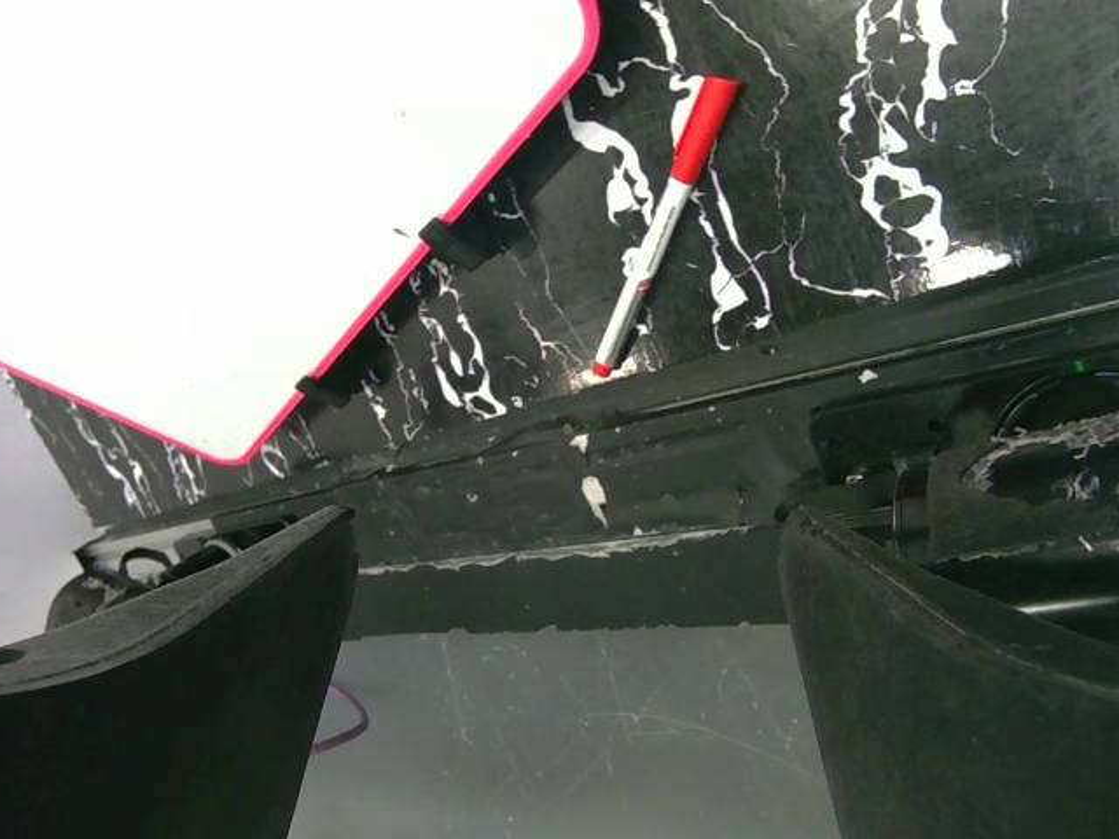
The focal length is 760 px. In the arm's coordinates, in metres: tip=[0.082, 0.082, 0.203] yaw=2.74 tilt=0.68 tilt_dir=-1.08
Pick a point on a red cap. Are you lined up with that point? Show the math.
Red cap: at (719, 88)
Spot straight below the gripper: (815, 279)
Offset right in the picture ≈ -0.042 m
Offset up in the picture ≈ 0.069 m
Picture right, in the arm's axes = (cos(yaw), sin(yaw)) = (cos(2.74), sin(2.74)) = (-0.920, 0.391)
Picture up, in the arm's axes = (-sin(yaw), cos(yaw)) = (-0.391, -0.920)
Move = offset right · picture right + offset up · picture up = -0.042 · (-0.920, 0.391) + 0.069 · (-0.391, -0.920) = (0.012, -0.080) m
Goal = tip + move = (0.082, 0.082) + (0.012, -0.080) = (0.094, 0.002) m
Length of the move = √(0.012² + (-0.080)²) = 0.081 m
Lined up (within 0.02 m)? 0.081 ≥ 0.02, so no
